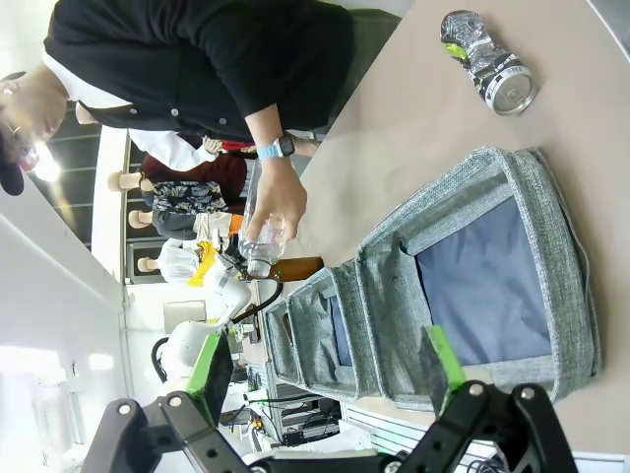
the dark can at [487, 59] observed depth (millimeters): 282
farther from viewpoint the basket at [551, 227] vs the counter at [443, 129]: counter
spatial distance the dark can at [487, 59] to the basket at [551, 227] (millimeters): 172
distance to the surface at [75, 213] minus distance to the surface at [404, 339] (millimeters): 4532
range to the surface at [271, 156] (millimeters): 558
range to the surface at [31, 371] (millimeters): 2035
